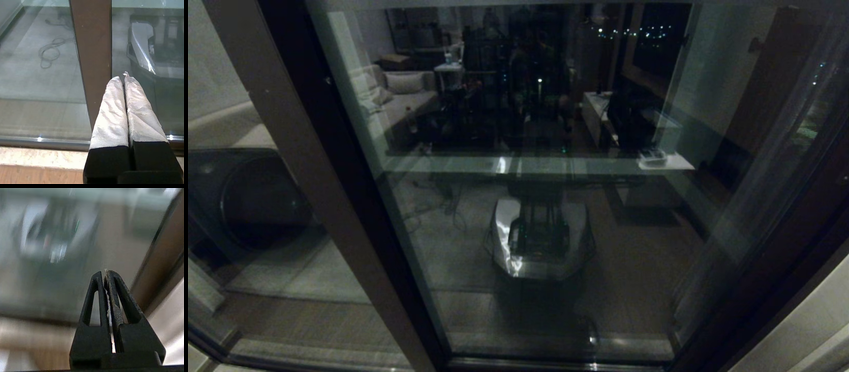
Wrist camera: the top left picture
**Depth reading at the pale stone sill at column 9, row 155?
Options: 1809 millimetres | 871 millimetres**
871 millimetres

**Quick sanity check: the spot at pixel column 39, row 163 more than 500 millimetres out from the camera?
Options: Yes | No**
Yes

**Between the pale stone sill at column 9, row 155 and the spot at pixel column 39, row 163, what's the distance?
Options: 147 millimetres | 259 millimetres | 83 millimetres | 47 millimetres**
147 millimetres

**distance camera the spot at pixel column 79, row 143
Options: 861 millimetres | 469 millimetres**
861 millimetres

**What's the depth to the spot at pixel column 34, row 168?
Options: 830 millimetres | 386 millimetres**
830 millimetres

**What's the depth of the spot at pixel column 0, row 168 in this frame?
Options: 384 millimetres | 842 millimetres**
842 millimetres

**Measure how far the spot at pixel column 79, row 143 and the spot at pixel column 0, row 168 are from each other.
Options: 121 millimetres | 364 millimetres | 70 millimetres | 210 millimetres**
364 millimetres

